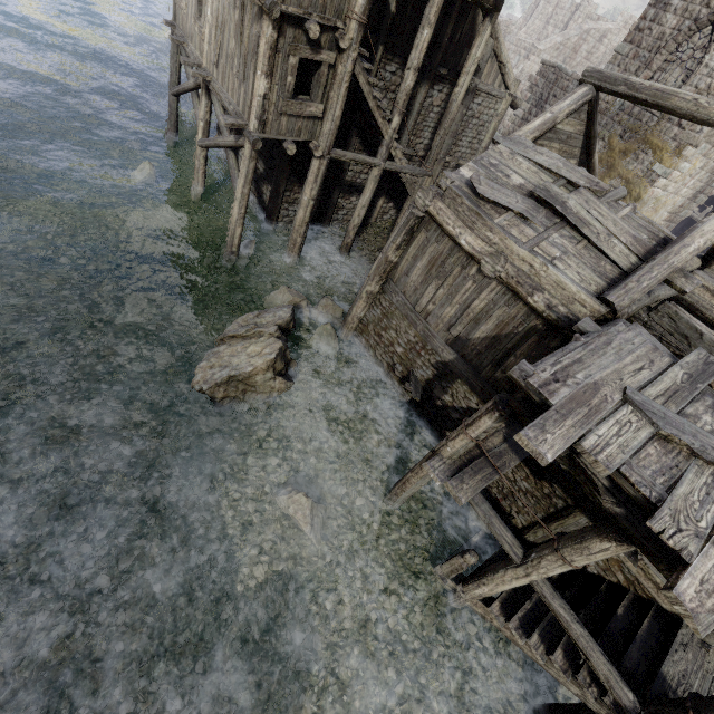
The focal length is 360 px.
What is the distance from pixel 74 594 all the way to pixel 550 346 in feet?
32.0

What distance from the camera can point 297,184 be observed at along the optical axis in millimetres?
14219

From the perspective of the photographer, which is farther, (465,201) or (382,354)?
(382,354)

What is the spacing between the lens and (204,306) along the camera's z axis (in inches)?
448

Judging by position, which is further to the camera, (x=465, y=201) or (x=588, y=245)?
(x=465, y=201)

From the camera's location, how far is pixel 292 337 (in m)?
11.5

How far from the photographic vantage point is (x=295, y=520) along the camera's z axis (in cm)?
796

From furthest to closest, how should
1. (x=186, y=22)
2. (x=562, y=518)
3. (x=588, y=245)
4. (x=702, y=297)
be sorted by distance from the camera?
(x=186, y=22), (x=702, y=297), (x=562, y=518), (x=588, y=245)

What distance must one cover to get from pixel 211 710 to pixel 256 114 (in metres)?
13.0

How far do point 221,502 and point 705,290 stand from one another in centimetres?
1376

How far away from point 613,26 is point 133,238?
47092 mm

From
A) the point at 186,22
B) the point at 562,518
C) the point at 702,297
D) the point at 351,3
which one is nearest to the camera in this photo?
the point at 562,518

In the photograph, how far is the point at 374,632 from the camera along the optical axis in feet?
23.0

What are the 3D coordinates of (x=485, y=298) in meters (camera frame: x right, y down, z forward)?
(2.90, -1.32, 8.02)

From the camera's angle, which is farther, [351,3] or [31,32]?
[31,32]

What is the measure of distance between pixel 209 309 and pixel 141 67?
2214cm

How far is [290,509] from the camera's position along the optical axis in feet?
25.0

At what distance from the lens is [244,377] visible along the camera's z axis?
8297 millimetres

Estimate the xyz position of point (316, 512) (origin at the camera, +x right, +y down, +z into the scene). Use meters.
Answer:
(-0.90, 3.42, 7.85)

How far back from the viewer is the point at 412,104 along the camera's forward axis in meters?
14.0

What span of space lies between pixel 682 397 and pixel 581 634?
397 cm

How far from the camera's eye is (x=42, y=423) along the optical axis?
7680 mm

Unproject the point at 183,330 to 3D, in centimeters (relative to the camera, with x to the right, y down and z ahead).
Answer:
(-510, -77, 1050)
